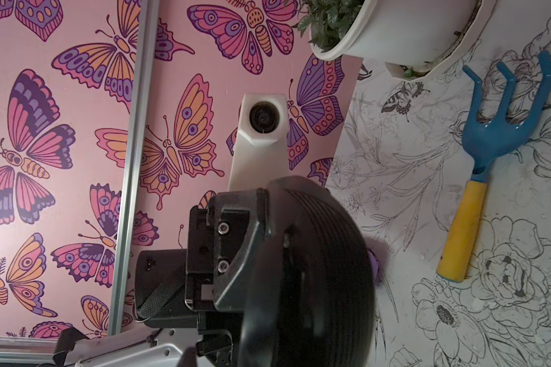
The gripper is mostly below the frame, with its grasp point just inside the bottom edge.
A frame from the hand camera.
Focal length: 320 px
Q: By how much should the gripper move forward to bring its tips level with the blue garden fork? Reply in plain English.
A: Along the gripper's pointing direction, the blue garden fork lies ahead of the fingertips by 0.246 metres.
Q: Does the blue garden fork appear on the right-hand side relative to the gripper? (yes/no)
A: yes
